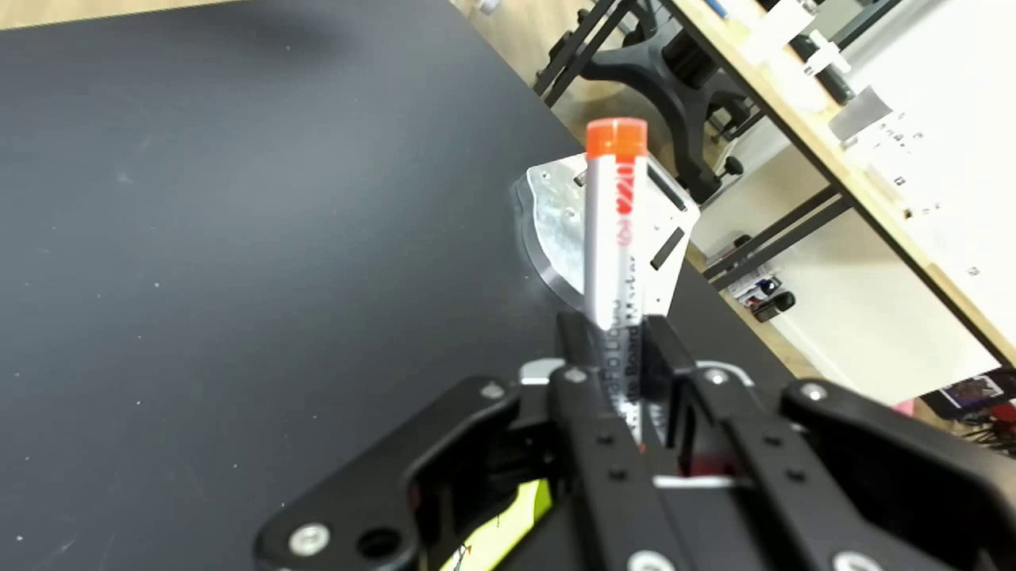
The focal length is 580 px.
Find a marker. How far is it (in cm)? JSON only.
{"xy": [615, 136], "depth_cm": 16.4}
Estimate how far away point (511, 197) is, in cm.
54.0
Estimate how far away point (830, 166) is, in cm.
140.6
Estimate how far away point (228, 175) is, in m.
0.384
